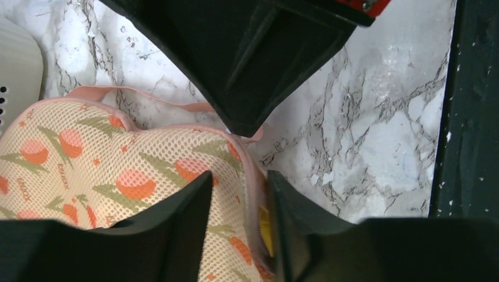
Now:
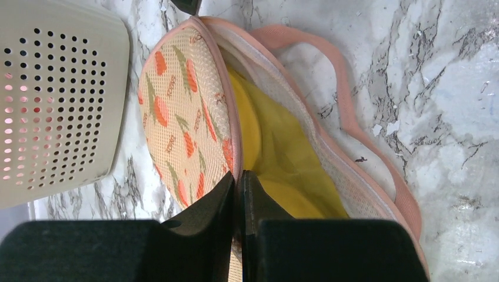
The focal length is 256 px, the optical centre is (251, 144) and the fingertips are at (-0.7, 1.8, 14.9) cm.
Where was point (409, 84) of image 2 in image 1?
[341, 140]
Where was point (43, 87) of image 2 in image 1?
out of view
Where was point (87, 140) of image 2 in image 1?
out of view
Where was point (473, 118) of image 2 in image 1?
[391, 172]
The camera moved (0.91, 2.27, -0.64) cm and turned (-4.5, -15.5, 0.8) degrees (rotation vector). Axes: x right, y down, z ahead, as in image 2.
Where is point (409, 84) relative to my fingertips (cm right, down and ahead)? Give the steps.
Match in image 1: (341, 140)
Lens distortion: small
Corrected for the turn = (341, 140) rotated by (4.5, 15.5, -0.8) degrees = (430, 116)
Disparity in y = 116 - 84 = 32 px
Pixels from centre = 116 - 144 = -28 px
Depth = (focal length * move down - pixels from centre * move ahead) / disparity = (256 * 2.27 - (-28) * (-0.64)) / 32 = (581.12 - 17.92) / 32 = 563.2 / 32 = 17.6 cm
Right of the camera = (x - centre x) * depth / focal length = (409 - 251) * 17.6 / 256 = 10.9 cm
Down from the camera = (y - centre y) * depth / focal length = (84 - 144) * 17.6 / 256 = -4.1 cm
Offset = (right, down, depth) - fingertips = (10.9, -4.1, 17.6) - (-0.7, 1.8, 14.9) = (11.6, -5.9, 2.7) cm
Between the fingers? no
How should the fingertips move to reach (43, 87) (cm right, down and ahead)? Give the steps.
Match in image 1: out of view, so can't triangulate
Depth by eye: about 24.0 cm
Right of the camera: about -19.8 cm
Down from the camera: about -5.4 cm
Offset = (right, down, depth) - fingertips = (-19.8, -5.4, 24.0) - (-0.7, 1.8, 14.9) = (-19.1, -7.2, 9.1) cm
Between the fingers? no
